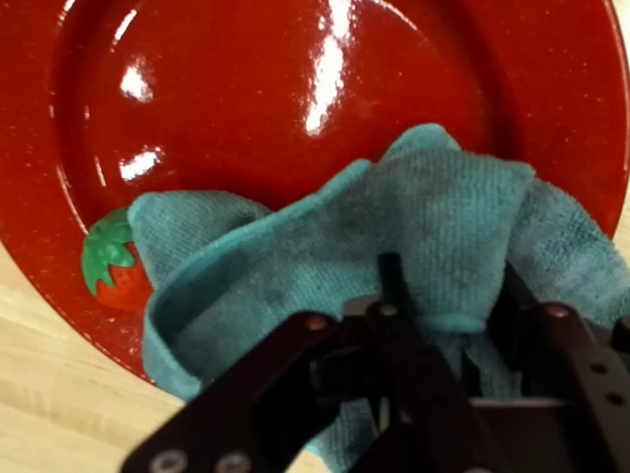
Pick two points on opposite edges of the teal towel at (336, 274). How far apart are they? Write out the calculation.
True size ≈ 15.2 cm
Endpoints: (155, 294), (612, 245)
Apparent size = √((612 - 155)² + (294 - 245)²) = 460 px
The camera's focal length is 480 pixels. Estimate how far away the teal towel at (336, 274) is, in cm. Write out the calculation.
Depth = focal length × true size / apparent size = 480 × 15.2 / 460 = 15.9 cm
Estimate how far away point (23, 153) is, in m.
0.20
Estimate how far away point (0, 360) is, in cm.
29.3
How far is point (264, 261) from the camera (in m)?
0.17
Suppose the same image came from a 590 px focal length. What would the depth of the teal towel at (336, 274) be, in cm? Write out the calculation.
Depth = focal length × true size / apparent size = 590 × 15.2 / 460 = 19.5 cm
